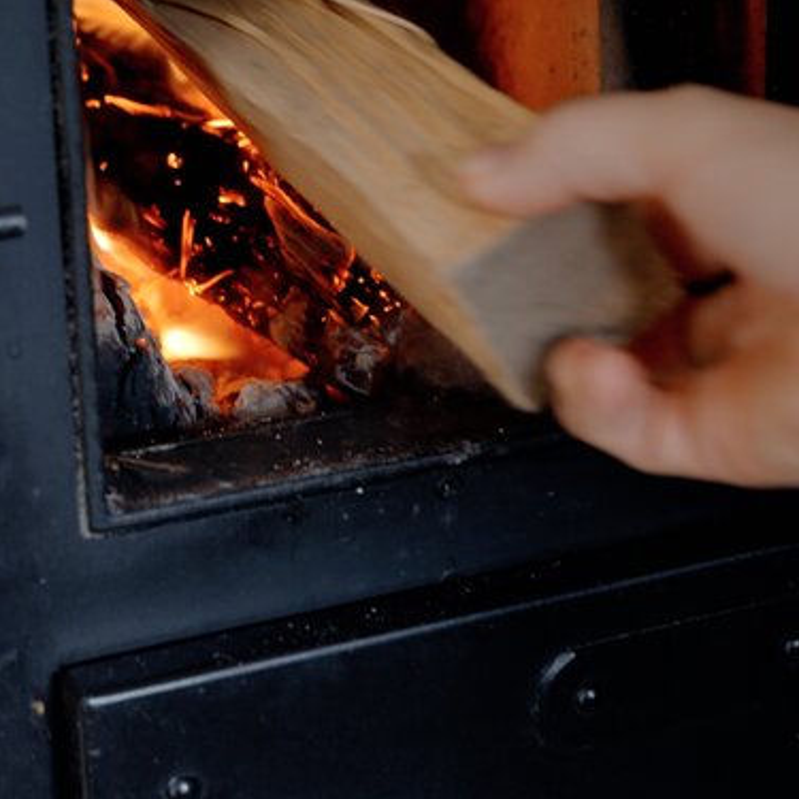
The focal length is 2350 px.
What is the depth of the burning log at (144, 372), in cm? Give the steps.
Edges: (108, 270), (132, 445)
Physical size ≈ 8.6 cm
Size in pixels = √((132 - 108)² + (445 - 270)²) = 177 px
Distance from the camera = focal length × physical size / size in pixels = 2350 × 8.6 / 177 = 114.2 cm
